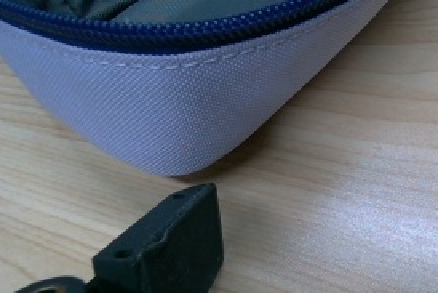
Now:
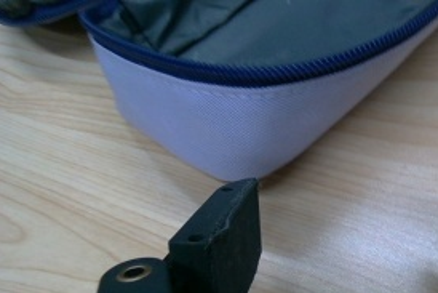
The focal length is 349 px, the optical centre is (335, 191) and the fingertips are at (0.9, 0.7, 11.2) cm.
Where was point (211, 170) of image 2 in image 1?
[139, 162]
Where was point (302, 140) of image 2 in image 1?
[248, 120]
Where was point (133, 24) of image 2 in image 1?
out of view
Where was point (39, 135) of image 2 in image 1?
out of view
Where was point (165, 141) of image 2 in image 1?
[79, 128]
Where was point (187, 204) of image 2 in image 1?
[119, 203]
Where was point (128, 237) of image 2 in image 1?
[45, 248]
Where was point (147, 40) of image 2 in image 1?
[68, 4]
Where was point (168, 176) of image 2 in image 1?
[96, 170]
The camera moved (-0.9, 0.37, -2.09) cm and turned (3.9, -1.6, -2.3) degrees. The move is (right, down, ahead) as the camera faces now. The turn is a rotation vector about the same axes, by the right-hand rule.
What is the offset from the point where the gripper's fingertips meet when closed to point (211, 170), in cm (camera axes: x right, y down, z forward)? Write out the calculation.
Match in image 1: (139, 162)
Lens distortion: small
With the camera's turn undone = (139, 162) rotated by (-3.9, 1.6, 2.3) degrees = (153, 179)
Disparity in x = 153 − 211 = -58 px
Pixels from centre = 153 − 335 = -182 px
Depth = (focal length × move right − pixels from centre × move ahead) ÷ disparity = (349 × (-0.9) − (-182) × (-2.09)) ÷ (-58) = (-314.1 − 380.38) ÷ (-58) = -694.48 ÷ (-58) = 12.0 cm
Right of the camera = (x − centre x) × depth ÷ focal length = (211 − 335) × 12.0 ÷ 349 = -4.3 cm
Down from the camera = (y − centre y) × depth ÷ focal length = (170 − 191) × 12.0 ÷ 349 = -0.7 cm
Offset = (right, down, depth) − fingertips = (-4.3, -0.7, 12.0) − (0.9, 0.7, 11.2) = (-5.2, -1.4, 0.8) cm
Would closing now pinch that exact spot? no
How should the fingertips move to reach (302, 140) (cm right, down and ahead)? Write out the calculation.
Match in image 1: (248, 120)
Lens distortion: small
With the camera's turn undone = (248, 120) rotated by (-3.9, 1.6, 2.3) degrees = (262, 142)
Disparity in x = 262 − 302 = -40 px
Pixels from centre = 262 − 335 = -73 px
Depth = (focal length × move right − pixels from centre × move ahead) ÷ disparity = (349 × (-0.9) − (-73) × (-2.09)) ÷ (-40) = (-314.1 − 152.57) ÷ (-40) = -466.67 ÷ (-40) = 11.7 cm
Right of the camera = (x − centre x) × depth ÷ focal length = (302 − 335) × 11.7 ÷ 349 = -1.1 cm
Down from the camera = (y − centre y) × depth ÷ focal length = (140 − 191) × 11.7 ÷ 349 = -1.7 cm
Offset = (right, down, depth) − fingertips = (-1.1, -1.7, 11.7) − (0.9, 0.7, 11.2) = (-2.0, -2.4, 0.5) cm
Would closing now pinch that exact spot? no
